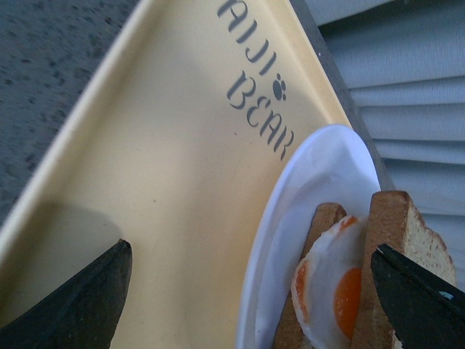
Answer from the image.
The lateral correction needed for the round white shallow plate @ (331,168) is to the right.
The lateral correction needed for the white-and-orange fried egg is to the right.
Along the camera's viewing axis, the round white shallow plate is 187 mm out.
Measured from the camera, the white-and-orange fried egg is 162 mm away.
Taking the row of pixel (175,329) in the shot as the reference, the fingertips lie above it.
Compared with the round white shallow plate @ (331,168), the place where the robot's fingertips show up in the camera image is lower.
